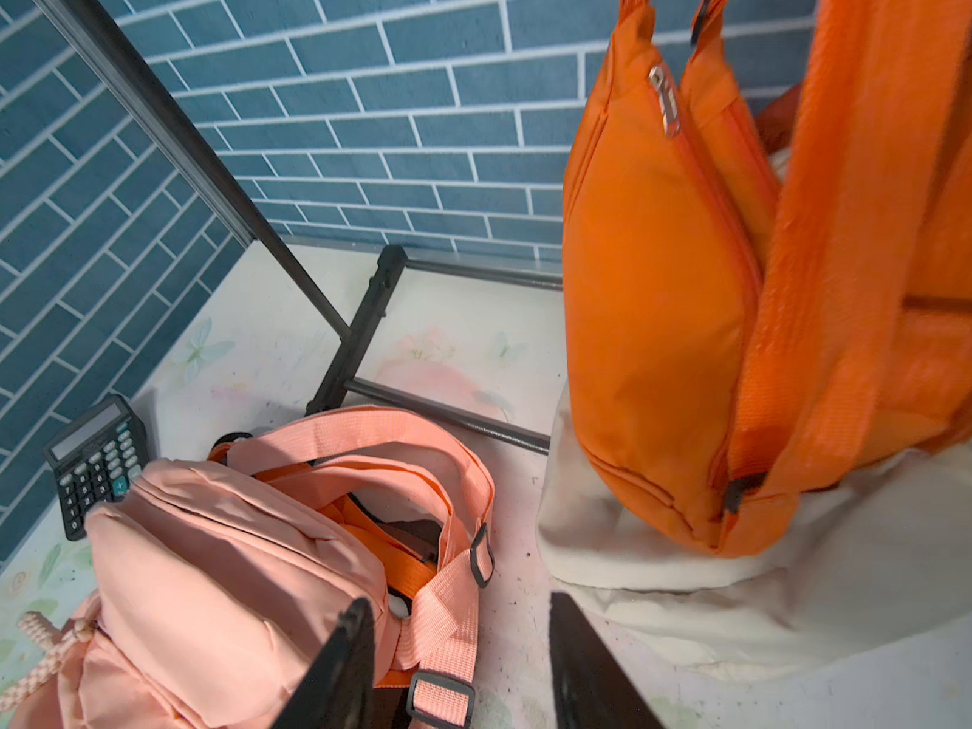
What two moves in the plane normal to the approach direction would put the TCP in line with the strap at pixel (887, 47)? Use inches. Tell me briefly.
Shift 3.9in right and 4.3in up.
please estimate depth for the strap at pixel (887, 47)
Use inches. Tell me briefly.
Close to 3.7in.
